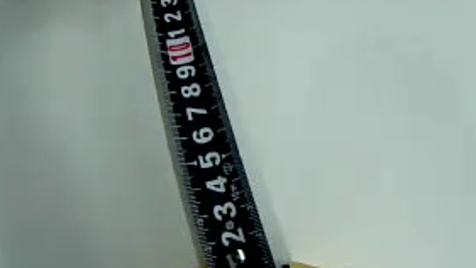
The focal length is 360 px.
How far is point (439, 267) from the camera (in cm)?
12.2
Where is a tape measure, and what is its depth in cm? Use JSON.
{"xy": [229, 231], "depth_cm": 11.7}
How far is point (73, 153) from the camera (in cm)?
14.7
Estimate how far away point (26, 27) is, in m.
0.177
